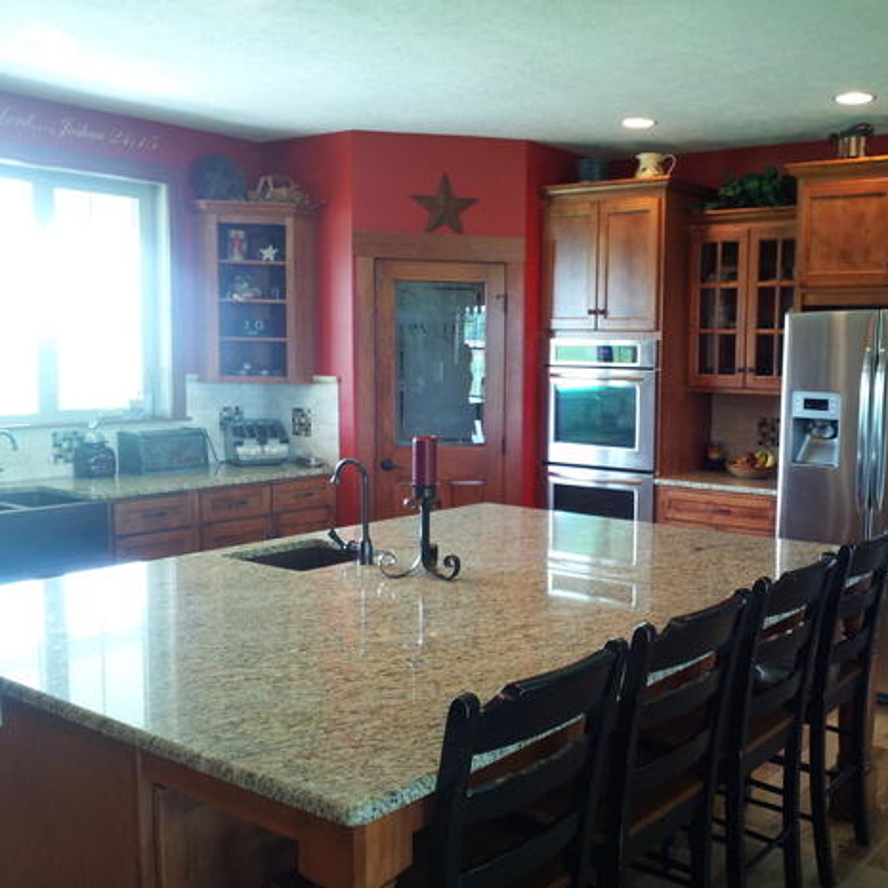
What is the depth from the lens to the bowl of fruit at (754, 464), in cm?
526.6
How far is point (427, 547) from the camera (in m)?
2.859
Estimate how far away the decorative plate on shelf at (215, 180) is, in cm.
534.4
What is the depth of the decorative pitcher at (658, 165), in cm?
529.7
